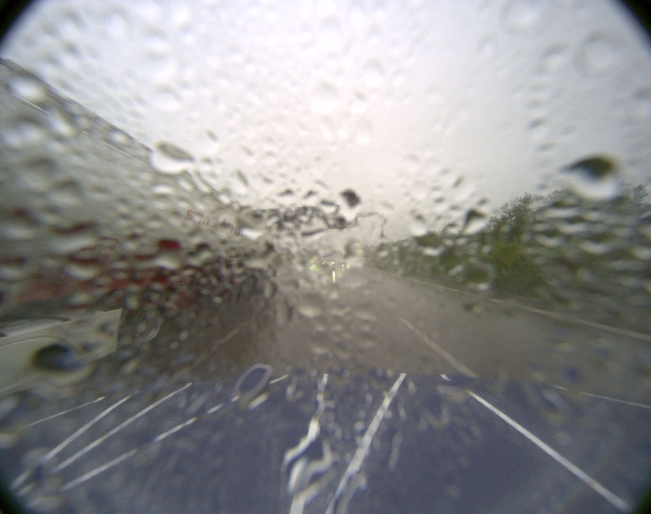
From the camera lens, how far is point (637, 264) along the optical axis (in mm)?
5704

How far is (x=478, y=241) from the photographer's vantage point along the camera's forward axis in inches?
1816

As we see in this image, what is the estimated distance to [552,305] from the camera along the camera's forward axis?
23.3ft

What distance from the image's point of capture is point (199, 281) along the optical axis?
5.48 meters

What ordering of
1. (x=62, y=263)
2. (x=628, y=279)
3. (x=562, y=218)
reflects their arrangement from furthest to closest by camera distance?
(x=562, y=218)
(x=628, y=279)
(x=62, y=263)

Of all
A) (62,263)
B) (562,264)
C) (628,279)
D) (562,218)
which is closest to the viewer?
(62,263)

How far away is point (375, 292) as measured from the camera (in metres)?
10.4

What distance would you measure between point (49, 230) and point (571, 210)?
42783mm

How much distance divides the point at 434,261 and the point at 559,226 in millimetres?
30181

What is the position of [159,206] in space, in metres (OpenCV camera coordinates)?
(-3.16, -1.00, 4.33)

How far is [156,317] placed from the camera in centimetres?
422

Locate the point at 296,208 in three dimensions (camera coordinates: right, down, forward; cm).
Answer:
(-478, -809, 3629)

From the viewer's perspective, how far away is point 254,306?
26.9ft

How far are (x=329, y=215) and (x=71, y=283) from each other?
32.7 meters

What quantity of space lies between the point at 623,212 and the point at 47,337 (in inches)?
1667

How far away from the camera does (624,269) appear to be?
240 inches

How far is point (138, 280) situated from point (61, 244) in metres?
1.76

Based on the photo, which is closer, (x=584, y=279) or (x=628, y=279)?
(x=628, y=279)

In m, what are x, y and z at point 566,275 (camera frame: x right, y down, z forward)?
(7.38, 0.48, 7.03)

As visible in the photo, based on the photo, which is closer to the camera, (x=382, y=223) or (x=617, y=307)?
(x=617, y=307)

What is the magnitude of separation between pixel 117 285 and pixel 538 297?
1126cm

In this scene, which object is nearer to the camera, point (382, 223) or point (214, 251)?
point (214, 251)

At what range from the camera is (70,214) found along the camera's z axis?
111 inches
